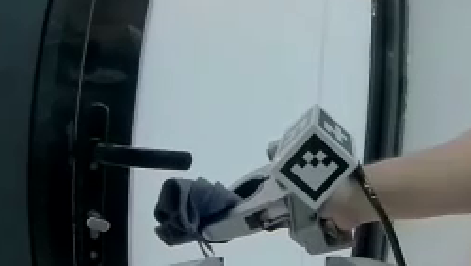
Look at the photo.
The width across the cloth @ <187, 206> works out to 0.081 m.
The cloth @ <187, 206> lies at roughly 0.308 m from the camera.
